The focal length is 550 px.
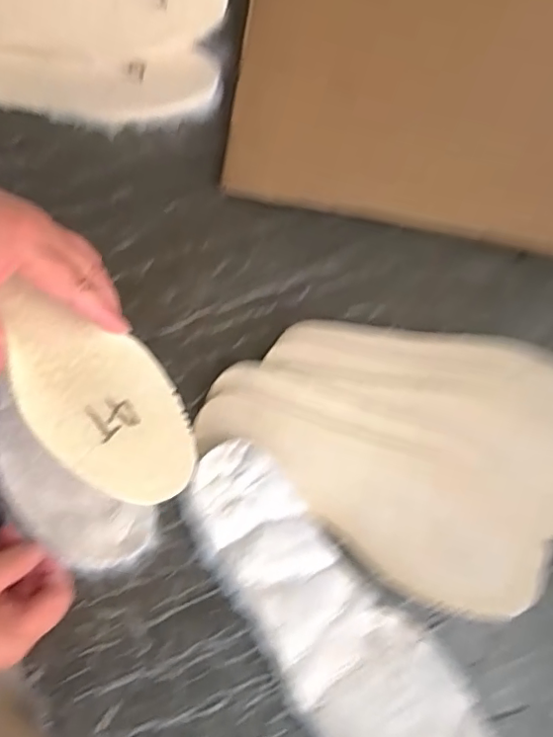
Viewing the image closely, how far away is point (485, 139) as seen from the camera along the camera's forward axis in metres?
0.537

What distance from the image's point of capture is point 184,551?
1.236 feet

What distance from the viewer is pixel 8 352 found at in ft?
1.035

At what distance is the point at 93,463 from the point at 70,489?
0.068m

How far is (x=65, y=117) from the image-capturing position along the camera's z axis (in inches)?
20.01

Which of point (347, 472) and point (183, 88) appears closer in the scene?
point (347, 472)

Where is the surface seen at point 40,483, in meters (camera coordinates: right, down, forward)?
(-0.167, 0.082, 0.364)

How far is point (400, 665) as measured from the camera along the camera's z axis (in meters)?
0.342

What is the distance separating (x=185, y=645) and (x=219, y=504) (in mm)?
99

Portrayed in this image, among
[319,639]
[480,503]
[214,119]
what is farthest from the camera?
[214,119]

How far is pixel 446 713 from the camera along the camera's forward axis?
33.1 cm

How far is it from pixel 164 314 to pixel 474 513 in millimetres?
278

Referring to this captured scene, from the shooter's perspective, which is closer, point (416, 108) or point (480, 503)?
point (480, 503)

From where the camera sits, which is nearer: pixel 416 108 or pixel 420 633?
pixel 420 633

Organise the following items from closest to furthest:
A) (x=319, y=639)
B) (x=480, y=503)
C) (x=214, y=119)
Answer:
(x=319, y=639) < (x=480, y=503) < (x=214, y=119)

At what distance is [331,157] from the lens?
55.1cm

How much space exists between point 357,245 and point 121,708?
0.393 meters

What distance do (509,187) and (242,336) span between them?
267 millimetres

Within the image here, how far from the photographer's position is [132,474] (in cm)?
31.9

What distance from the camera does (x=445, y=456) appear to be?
395 millimetres

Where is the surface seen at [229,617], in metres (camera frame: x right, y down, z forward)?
(-0.033, 0.173, 0.355)

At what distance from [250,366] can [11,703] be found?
1.030m

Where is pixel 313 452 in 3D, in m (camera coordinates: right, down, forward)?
(0.025, 0.064, 0.399)
